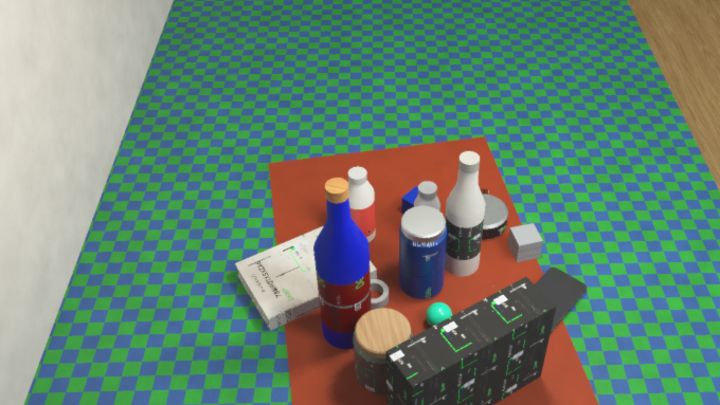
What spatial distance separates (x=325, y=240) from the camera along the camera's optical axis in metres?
1.028

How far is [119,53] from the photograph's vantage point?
152.9cm

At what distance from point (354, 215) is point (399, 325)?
10.18 inches

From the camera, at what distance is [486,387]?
103.7 cm

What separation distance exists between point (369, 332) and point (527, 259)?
35.2 cm

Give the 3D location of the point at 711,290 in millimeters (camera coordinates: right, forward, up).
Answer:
(565, 1219, -142)

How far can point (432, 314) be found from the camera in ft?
3.807

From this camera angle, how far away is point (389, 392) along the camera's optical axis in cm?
101.8

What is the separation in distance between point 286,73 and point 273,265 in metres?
0.584

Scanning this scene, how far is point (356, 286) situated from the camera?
106.8 cm

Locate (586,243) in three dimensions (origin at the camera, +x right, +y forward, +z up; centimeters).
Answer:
(38.5, 130.0, -7.1)

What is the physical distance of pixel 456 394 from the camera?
100.2 centimetres

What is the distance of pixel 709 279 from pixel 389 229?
1.757ft

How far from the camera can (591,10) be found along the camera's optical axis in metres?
1.843

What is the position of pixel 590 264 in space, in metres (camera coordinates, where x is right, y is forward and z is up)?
(0.382, 1.266, -0.104)

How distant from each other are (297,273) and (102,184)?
44.4 centimetres

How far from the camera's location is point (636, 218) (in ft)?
4.390

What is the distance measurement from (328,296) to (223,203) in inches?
15.62
